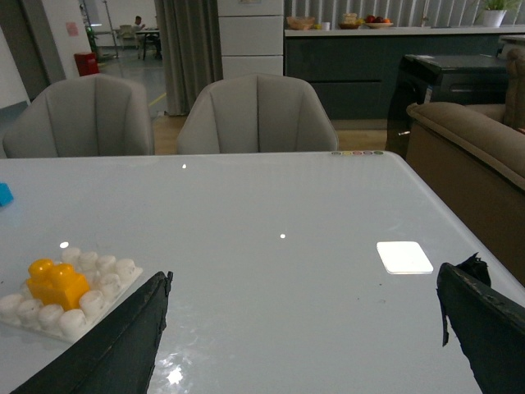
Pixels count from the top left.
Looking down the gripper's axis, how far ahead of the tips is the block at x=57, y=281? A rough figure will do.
Approx. 20 centimetres.

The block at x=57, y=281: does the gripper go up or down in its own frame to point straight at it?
The gripper should go down.

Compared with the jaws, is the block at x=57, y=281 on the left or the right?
The answer is left.

